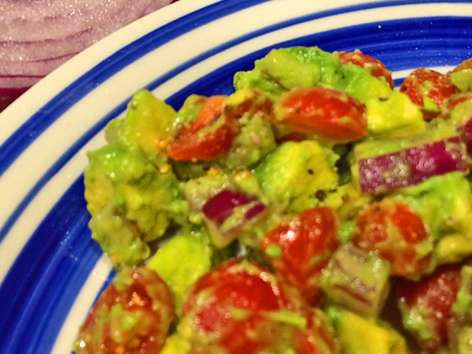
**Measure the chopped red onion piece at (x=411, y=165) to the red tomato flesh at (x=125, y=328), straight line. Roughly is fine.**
Approximately 0.07 m

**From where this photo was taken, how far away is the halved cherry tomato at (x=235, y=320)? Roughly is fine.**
Approximately 0.18 m

